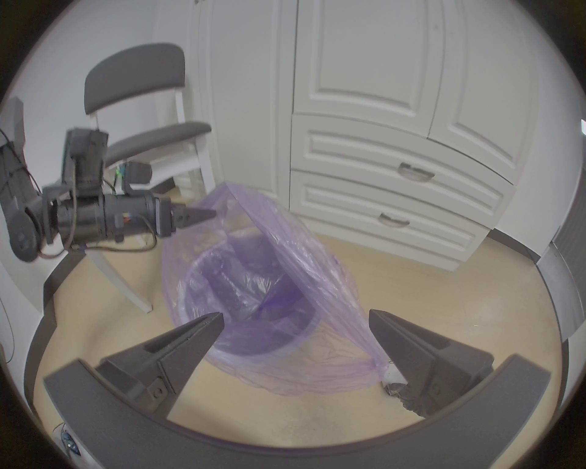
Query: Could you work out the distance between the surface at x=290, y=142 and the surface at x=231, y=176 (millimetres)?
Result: 323 mm
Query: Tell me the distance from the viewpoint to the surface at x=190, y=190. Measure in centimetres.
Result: 83.5 cm
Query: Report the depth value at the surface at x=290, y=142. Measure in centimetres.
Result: 47.0 cm
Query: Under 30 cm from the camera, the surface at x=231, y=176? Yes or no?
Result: no
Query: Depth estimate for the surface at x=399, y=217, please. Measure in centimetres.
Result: 48.3 cm
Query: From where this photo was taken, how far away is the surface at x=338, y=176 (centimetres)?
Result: 48.2 cm
